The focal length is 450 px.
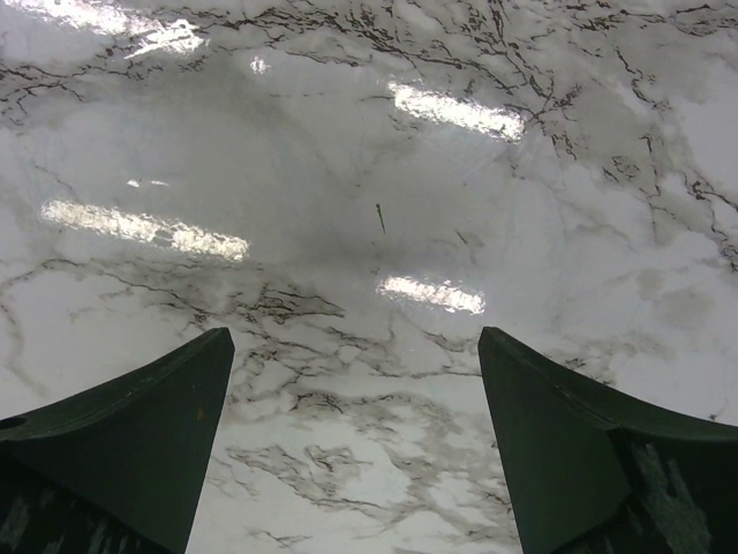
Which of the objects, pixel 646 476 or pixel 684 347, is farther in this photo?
pixel 684 347

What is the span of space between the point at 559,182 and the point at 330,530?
222 millimetres

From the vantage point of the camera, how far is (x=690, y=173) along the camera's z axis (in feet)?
0.643

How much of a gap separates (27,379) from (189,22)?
185 mm

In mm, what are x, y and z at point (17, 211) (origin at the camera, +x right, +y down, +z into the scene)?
(-153, -29, 193)

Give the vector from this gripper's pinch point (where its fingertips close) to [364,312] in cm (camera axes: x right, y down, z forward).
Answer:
(0.3, -0.4, 6.4)

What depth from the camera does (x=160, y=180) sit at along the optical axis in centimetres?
19.1

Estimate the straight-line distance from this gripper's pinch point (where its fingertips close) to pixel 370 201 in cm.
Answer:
7.1

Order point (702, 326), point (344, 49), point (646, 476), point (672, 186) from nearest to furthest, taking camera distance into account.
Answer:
point (646, 476) → point (344, 49) → point (672, 186) → point (702, 326)

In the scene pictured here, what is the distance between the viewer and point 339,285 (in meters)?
0.208

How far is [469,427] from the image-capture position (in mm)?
237

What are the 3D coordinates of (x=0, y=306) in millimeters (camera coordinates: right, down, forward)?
(-172, 13, 207)

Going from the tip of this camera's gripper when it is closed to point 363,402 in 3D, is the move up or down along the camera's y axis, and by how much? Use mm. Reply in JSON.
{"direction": "down", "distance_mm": 43}

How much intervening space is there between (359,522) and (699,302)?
0.213 meters

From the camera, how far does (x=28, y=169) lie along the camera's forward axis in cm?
18.7

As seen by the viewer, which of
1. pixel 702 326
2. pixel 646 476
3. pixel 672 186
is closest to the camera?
pixel 646 476

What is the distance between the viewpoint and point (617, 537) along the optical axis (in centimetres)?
7.2

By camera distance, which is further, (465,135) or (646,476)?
(465,135)

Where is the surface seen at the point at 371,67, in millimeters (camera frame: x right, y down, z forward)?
(0, -84, 178)

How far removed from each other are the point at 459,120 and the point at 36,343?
221 mm

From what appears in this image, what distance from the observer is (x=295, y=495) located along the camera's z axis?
24.9 centimetres

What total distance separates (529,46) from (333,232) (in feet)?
0.358

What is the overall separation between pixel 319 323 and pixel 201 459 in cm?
9.9

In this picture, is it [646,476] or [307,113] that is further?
[307,113]

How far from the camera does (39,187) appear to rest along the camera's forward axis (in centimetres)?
19.0

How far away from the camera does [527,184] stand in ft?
0.641

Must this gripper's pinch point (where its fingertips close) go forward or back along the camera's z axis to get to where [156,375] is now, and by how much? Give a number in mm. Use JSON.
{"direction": "back", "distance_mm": 48}
